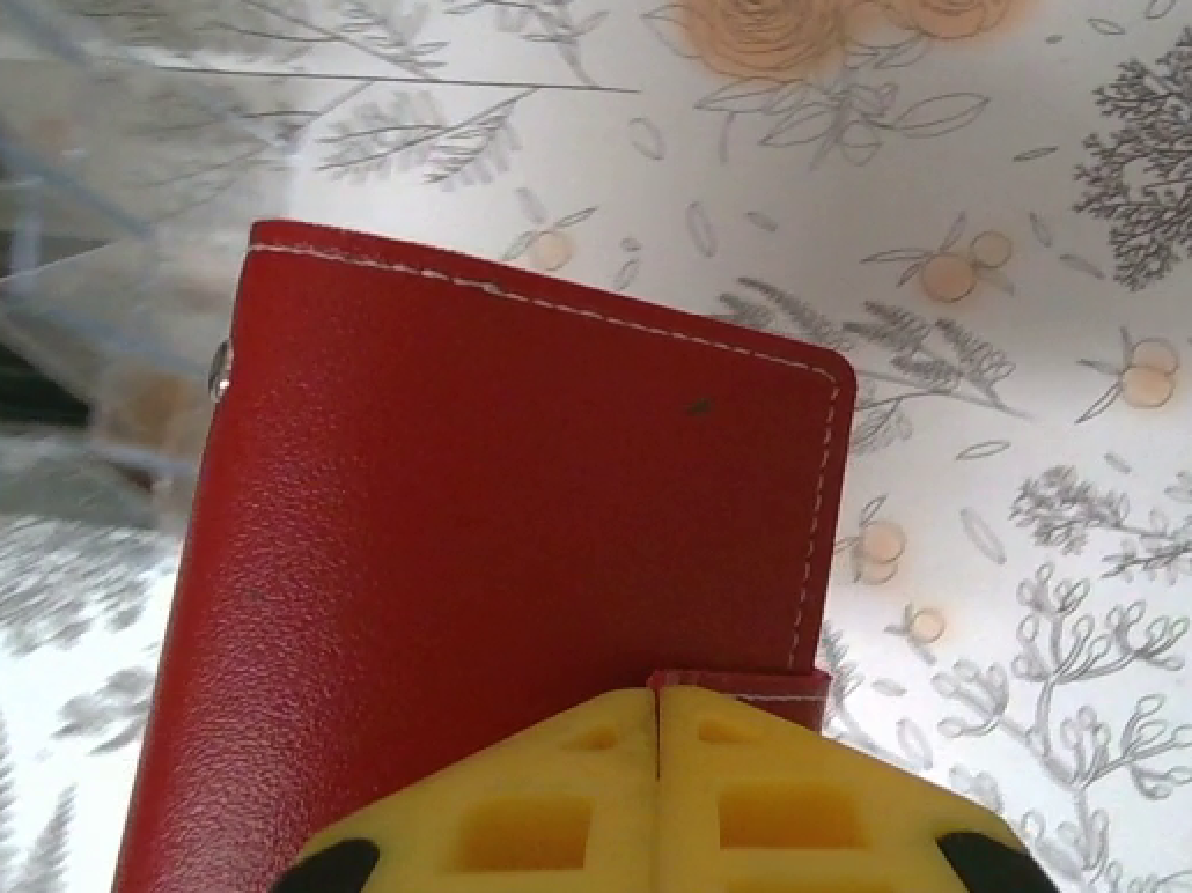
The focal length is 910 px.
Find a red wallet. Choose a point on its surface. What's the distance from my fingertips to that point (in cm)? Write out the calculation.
Where the fingertips would meet: at (654, 732), depth ≈ 9.3 cm
Red wallet: at (505, 493), depth ≈ 9.5 cm
Forward = object depth − fingertip depth = 9.5 − 9.3 = 0.2 cm
Right of the fingertips ≈ -1.6 cm
Down from the fingertips ≈ -2.4 cm
Distance = √(forward² + right² + down²) = √(0.2² + (-1.6)² + (-2.4)²) = 2.9 cm
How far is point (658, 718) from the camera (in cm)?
8.2
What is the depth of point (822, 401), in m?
0.102
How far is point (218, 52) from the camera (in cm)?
22.1
